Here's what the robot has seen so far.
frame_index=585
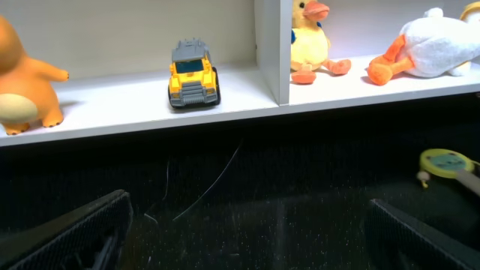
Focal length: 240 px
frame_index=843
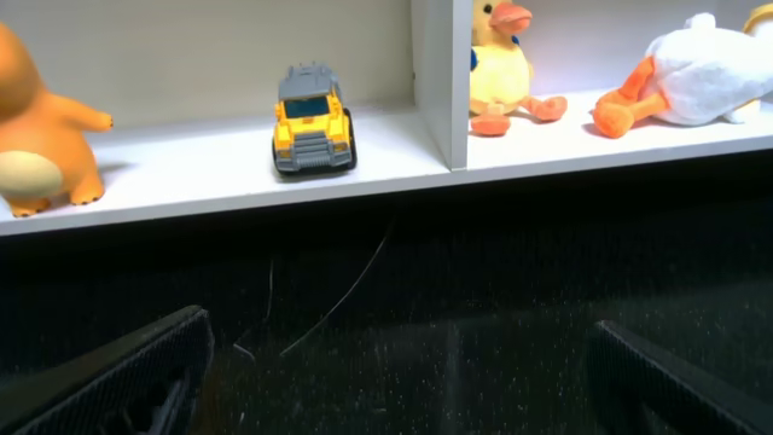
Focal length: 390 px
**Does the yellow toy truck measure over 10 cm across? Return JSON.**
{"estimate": false}

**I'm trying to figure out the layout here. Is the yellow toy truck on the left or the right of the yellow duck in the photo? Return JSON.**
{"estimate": "left"}

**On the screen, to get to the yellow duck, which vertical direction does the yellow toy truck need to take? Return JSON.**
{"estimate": "up"}

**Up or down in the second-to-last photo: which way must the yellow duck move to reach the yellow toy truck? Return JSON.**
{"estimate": "down"}

